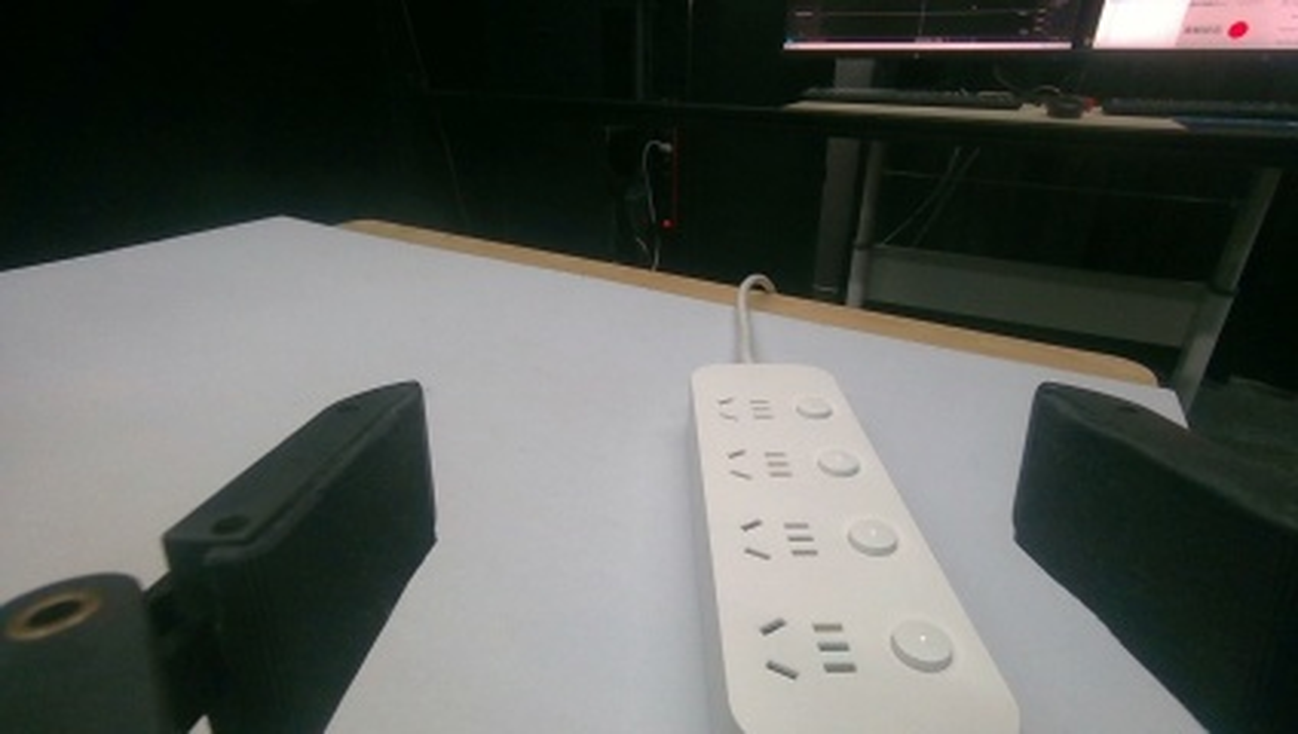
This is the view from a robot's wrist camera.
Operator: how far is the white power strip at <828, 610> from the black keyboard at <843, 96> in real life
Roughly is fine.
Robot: roughly 1482mm
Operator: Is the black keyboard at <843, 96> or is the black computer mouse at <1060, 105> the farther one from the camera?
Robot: the black keyboard
